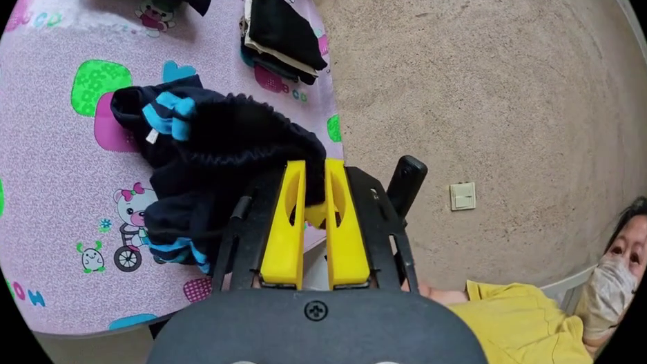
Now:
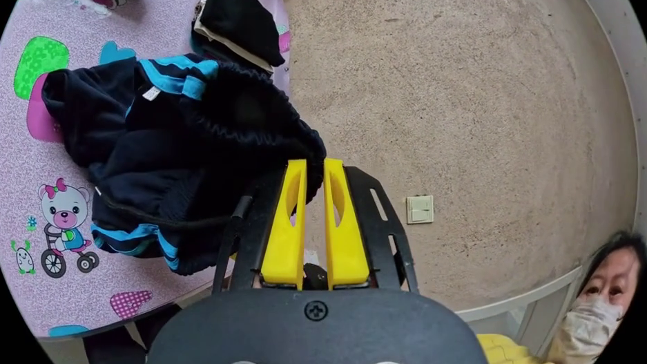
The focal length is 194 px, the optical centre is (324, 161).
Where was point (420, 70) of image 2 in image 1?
[455, 62]
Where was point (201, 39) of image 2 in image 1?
[251, 53]
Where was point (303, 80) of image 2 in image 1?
[345, 80]
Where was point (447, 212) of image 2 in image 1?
[488, 198]
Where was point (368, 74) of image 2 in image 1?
[406, 70]
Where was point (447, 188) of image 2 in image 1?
[488, 175]
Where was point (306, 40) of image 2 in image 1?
[343, 42]
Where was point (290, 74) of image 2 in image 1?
[332, 75]
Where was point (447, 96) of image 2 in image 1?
[482, 85]
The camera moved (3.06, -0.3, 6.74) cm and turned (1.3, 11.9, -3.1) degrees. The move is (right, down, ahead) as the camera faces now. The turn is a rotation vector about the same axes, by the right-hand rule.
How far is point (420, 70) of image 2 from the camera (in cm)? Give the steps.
Same point in image 1: (455, 62)
Lens distortion: too large to triangulate
Depth by eye ≈ 66.5 cm
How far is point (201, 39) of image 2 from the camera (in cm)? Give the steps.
Same point in image 1: (251, 53)
Lens distortion: too large to triangulate
Depth by eye ≈ 44.7 cm
